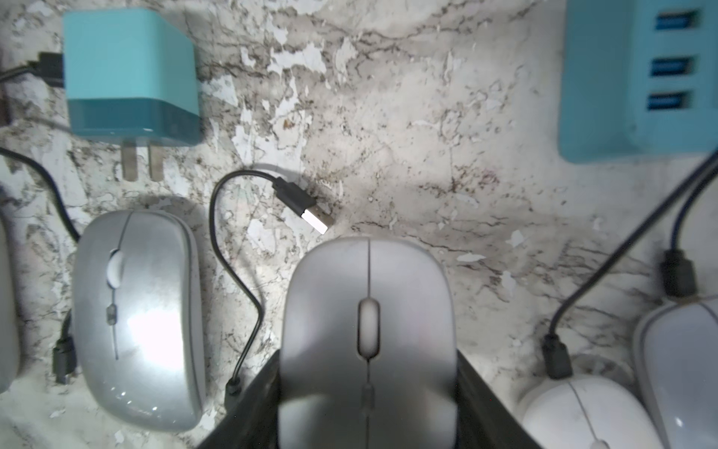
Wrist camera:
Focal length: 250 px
If the white mouse at pixel 582,413 and the silver mouse at pixel 137,310 swapped places, on which side of the silver mouse at pixel 137,310 would the white mouse at pixel 582,413 then be in the image, right or left? Format: JSON
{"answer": "left"}
If we want the white mouse at pixel 582,413 and the silver mouse at pixel 137,310 less likely to touch, which way should the white mouse at pixel 582,413 be nudged sideways in the picture, right or left? Format: JSON
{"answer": "right"}
If the items were listed from top to bottom as they appear in the image, would the white mouse at pixel 582,413 come before the silver mouse at pixel 137,310? Format: JSON
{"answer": "no"}
Which of the silver mouse at pixel 137,310 or the white mouse at pixel 582,413 has the larger y coordinate if y increases downward in the image? Format: JSON
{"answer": "the white mouse"}
